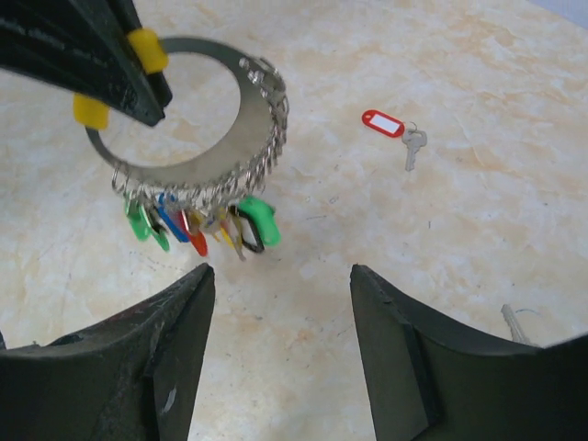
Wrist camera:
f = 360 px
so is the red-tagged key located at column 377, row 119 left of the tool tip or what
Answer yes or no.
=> no
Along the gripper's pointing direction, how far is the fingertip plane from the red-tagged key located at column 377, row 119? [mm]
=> ~253mm
